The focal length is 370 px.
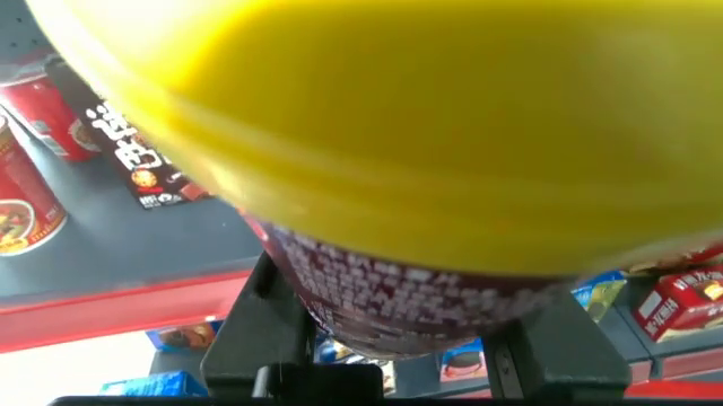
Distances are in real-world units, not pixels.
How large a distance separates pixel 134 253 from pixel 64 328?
7.8 cm

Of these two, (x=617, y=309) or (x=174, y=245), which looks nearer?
(x=174, y=245)

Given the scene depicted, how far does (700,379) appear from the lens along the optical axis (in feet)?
2.084

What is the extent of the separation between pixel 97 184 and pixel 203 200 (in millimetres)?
118

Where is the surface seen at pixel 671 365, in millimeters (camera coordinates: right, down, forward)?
(497, 254, 590)

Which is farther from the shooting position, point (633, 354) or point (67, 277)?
point (633, 354)

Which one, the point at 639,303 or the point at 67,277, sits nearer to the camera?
the point at 67,277

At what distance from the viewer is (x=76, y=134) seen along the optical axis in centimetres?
37.5

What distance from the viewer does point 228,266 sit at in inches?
11.53

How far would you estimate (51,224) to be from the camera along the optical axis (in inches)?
12.69

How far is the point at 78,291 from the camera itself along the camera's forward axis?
285 millimetres

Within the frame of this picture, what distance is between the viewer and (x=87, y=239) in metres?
0.321

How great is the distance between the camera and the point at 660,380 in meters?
0.614

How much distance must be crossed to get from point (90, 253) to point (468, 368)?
508 mm

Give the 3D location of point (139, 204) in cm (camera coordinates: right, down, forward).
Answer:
(-20.9, -0.3, 34.9)

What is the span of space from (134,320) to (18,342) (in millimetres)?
91

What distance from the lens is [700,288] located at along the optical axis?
0.526 metres

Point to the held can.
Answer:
[373,135]
